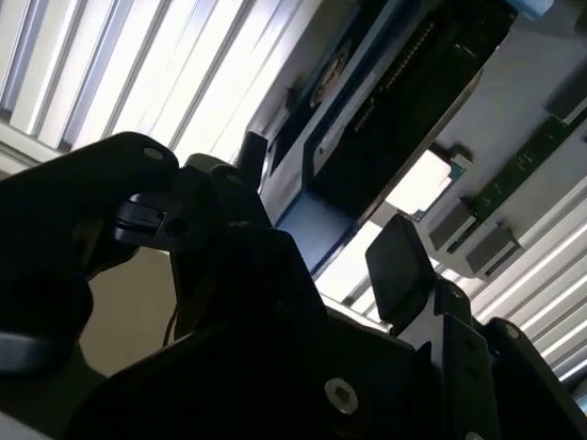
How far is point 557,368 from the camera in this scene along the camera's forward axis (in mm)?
375

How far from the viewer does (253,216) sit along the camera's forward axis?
0.349 ft

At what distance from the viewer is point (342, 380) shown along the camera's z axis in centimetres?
6.8

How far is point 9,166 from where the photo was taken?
0.967ft

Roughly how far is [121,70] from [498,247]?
269mm

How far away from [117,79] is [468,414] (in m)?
0.265

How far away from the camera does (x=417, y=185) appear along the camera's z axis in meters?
0.266

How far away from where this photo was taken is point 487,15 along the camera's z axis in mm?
97

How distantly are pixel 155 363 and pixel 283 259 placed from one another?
3.3cm

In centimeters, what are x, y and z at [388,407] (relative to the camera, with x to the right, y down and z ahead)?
(1.6, 3.2, 7.2)

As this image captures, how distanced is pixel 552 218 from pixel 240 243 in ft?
0.945

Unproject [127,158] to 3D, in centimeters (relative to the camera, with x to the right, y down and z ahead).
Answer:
(-3.8, -1.4, 9.8)

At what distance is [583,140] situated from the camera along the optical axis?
259 millimetres

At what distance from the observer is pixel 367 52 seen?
0.139 m

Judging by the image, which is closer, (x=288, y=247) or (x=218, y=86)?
(x=288, y=247)

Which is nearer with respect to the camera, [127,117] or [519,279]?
[127,117]

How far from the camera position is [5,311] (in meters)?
0.060

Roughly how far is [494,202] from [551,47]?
96mm

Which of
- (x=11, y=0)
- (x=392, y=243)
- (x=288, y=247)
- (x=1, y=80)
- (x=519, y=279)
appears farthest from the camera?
(x=519, y=279)

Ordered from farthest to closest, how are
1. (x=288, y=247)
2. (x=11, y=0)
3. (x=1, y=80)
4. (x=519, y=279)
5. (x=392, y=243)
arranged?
(x=519, y=279), (x=1, y=80), (x=11, y=0), (x=392, y=243), (x=288, y=247)

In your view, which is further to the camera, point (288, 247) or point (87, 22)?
point (87, 22)

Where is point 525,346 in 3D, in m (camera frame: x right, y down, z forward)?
(0.060, 0.033, 0.106)

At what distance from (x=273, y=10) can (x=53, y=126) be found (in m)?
0.163
